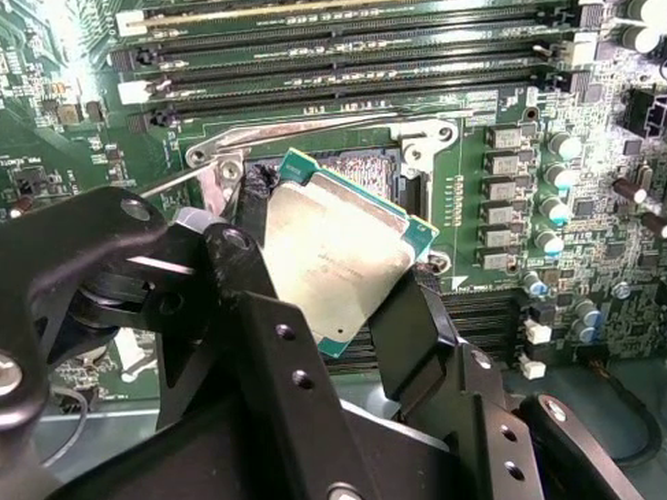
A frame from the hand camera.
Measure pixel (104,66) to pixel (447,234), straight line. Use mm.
146
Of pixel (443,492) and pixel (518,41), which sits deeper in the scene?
pixel (518,41)
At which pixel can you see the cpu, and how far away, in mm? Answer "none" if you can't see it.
(345,262), 146 millimetres
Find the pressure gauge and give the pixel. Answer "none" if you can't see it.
none
